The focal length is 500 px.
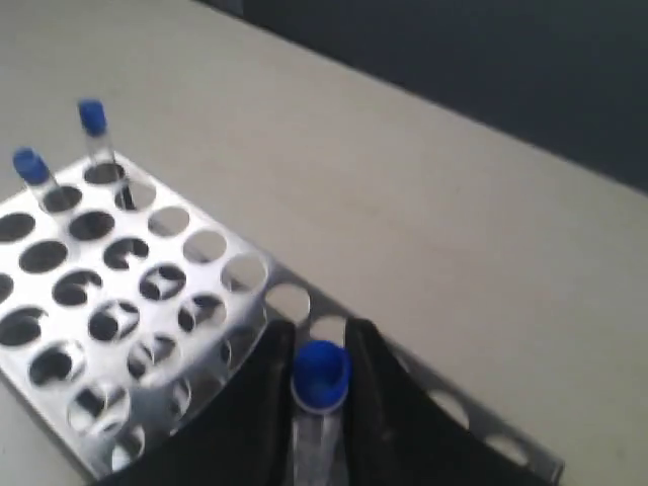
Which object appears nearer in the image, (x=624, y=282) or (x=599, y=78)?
(x=624, y=282)

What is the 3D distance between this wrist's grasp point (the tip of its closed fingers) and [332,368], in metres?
0.014

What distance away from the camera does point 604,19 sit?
1.989ft

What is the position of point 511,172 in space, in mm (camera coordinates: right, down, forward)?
(162, -42, 429)

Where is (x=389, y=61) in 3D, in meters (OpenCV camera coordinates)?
(0.114, -0.276, 0.858)

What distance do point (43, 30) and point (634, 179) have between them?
76.1 cm

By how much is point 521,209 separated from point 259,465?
0.377m

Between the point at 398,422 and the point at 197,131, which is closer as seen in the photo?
the point at 398,422

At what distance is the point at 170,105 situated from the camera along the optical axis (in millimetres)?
471

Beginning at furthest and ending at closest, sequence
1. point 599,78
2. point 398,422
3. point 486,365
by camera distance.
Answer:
point 599,78 > point 486,365 > point 398,422

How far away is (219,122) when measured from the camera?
45.8 centimetres

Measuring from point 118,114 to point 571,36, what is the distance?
1.814 feet

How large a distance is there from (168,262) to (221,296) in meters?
0.033

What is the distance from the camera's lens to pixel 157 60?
1.729 feet

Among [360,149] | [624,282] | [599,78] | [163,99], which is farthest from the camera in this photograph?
[599,78]

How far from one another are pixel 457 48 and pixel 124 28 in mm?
469

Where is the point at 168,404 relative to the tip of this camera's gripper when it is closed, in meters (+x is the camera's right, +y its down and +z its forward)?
(-0.058, 0.038, 0.072)

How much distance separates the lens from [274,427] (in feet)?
0.242

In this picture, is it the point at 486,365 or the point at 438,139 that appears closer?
the point at 486,365

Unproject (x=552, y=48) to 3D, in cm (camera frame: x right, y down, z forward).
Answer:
(30.3, -23.0, 66.5)

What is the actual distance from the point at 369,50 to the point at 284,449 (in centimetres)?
85.7

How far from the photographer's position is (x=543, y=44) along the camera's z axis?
0.670 metres

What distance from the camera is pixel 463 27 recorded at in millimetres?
733

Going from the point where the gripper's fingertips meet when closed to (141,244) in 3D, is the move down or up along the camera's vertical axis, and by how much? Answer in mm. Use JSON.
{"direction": "up", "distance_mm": 21}

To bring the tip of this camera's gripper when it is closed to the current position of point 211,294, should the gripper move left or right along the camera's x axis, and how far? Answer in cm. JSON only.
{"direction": "left", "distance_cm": 5.0}

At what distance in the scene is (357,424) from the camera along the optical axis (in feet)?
0.302

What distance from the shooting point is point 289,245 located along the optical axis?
14.19 inches
